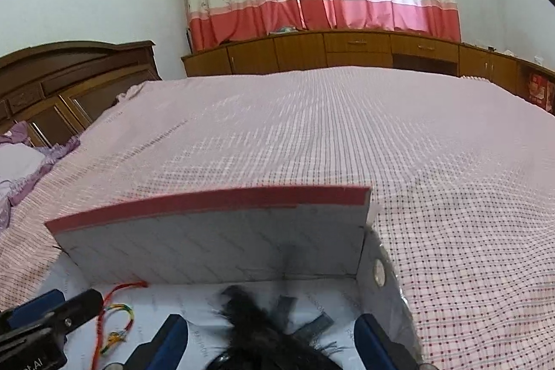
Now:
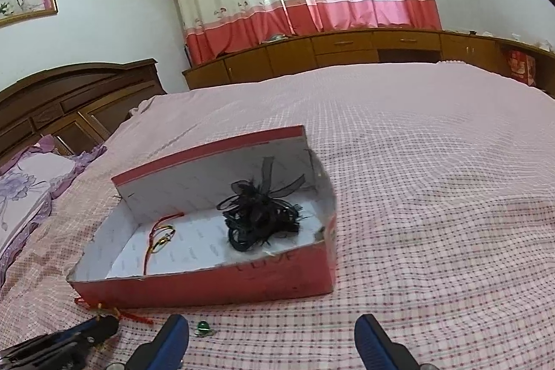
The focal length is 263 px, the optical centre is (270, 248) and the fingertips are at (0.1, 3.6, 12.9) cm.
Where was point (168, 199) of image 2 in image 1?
[126, 261]
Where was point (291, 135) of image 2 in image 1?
[341, 201]
